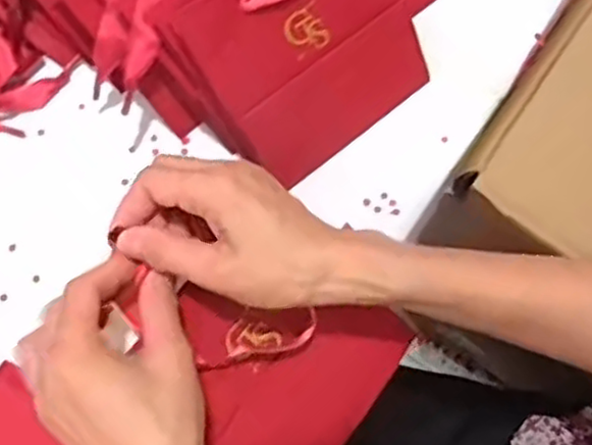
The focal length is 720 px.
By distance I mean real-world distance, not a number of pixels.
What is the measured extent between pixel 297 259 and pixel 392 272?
49 mm

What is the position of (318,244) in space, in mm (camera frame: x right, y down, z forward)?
(12, 10, 362)

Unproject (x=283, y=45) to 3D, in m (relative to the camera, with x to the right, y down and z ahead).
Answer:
(-0.007, -0.110, 0.440)

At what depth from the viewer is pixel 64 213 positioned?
484 millimetres

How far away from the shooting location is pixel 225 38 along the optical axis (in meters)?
0.42

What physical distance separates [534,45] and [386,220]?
7.01 inches

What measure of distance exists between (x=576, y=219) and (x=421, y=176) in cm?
15.8

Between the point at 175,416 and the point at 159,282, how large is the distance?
0.07m

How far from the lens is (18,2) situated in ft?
1.61

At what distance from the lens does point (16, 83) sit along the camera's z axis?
1.658ft

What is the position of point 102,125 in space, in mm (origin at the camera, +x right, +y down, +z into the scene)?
(-133, -68, 498)

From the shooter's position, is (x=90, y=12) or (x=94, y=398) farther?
(x=90, y=12)

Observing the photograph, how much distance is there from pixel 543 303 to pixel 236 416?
190mm

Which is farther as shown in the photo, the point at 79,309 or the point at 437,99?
the point at 437,99

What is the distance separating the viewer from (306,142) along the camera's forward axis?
46.3 centimetres

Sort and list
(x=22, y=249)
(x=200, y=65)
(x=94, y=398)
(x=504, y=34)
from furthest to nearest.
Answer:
(x=504, y=34)
(x=22, y=249)
(x=200, y=65)
(x=94, y=398)

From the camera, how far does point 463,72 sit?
522 mm

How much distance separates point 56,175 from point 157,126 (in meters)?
0.07

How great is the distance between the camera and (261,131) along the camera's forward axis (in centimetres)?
44.5

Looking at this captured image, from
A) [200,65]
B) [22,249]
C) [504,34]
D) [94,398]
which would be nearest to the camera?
[94,398]

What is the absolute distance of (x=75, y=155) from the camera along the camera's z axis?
49.3 centimetres

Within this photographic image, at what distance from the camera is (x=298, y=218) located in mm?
371

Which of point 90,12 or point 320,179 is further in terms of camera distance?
point 320,179
